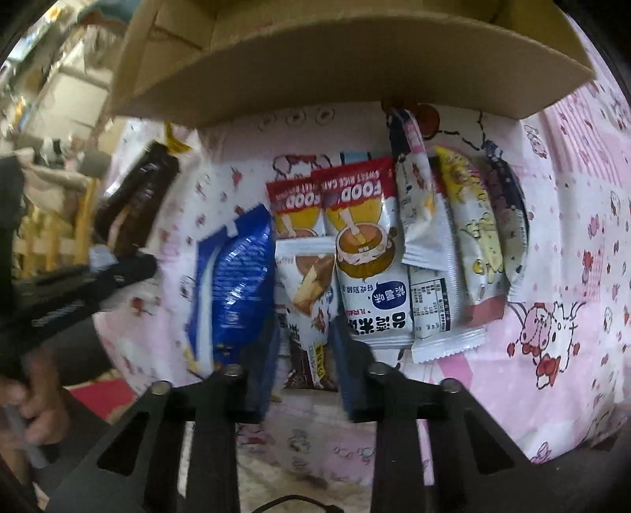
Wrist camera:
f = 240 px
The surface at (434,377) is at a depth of 10.8 cm.
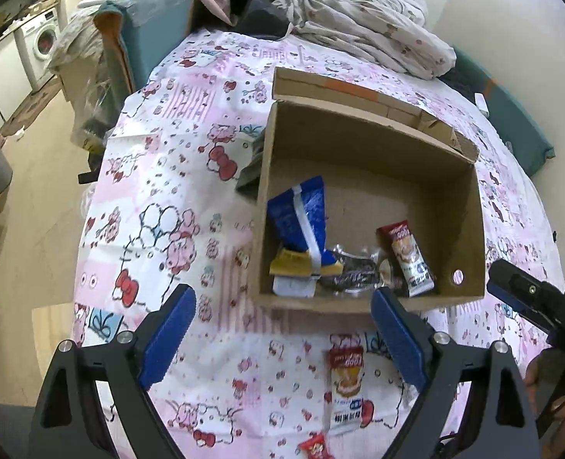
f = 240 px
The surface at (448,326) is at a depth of 27.7 cm.
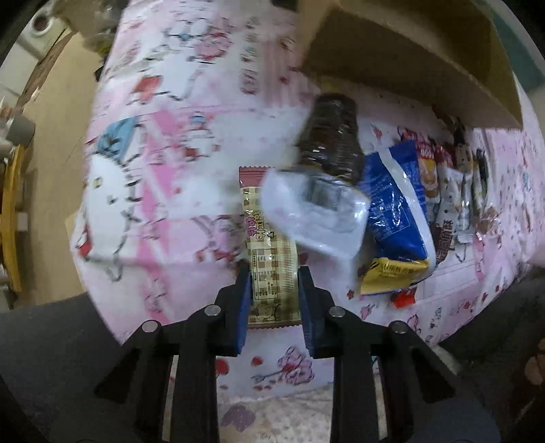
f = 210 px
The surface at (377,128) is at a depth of 16.0 cm.
